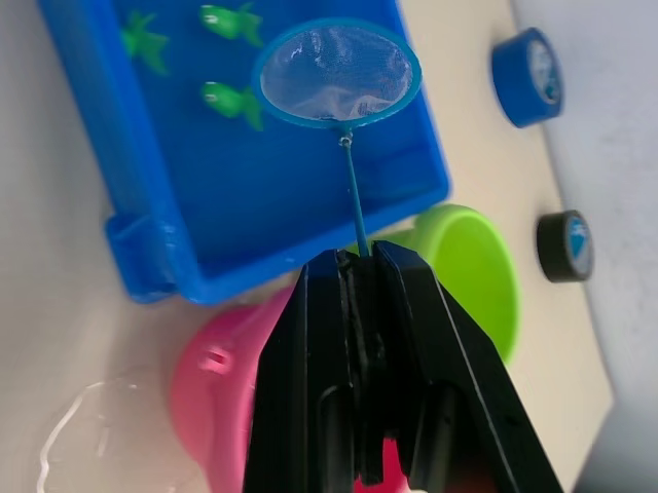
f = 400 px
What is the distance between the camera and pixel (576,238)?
533 mm

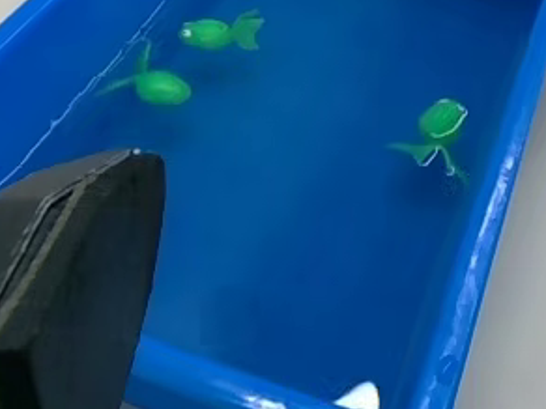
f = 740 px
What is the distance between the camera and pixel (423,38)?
347 mm

